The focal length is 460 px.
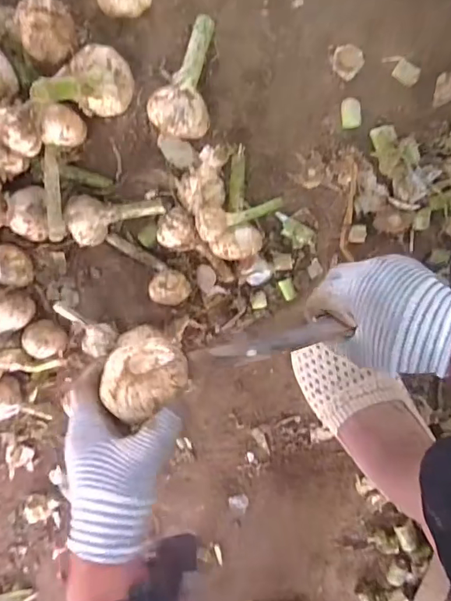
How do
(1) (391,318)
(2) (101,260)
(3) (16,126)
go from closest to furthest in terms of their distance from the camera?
(1) (391,318)
(3) (16,126)
(2) (101,260)

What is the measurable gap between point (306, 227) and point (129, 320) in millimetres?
223

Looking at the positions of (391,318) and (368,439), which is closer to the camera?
(391,318)

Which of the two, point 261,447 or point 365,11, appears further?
point 261,447

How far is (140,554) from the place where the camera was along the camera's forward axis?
1.050ft

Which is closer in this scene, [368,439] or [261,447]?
[368,439]

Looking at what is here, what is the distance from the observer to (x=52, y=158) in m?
0.472

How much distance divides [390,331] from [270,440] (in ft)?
0.895

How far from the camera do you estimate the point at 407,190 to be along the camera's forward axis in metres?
0.466

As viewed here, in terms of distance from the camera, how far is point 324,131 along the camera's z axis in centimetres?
47.9

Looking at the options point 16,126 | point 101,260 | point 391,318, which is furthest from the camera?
point 101,260

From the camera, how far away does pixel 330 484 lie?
1.780 feet

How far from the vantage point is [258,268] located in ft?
1.642

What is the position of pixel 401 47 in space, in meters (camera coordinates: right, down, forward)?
(0.179, -0.256, 0.457)

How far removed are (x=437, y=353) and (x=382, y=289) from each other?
0.058 meters

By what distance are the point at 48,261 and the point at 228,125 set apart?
0.245 meters

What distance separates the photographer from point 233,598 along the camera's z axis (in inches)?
22.52

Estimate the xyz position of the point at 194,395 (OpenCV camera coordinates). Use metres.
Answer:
(-0.033, 0.110, 0.541)

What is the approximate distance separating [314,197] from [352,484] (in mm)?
336

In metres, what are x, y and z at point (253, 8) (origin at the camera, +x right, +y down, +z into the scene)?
(0.030, -0.292, 0.462)

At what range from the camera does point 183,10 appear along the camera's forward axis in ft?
1.529

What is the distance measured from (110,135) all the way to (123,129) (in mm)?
16

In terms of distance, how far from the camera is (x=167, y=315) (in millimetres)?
529
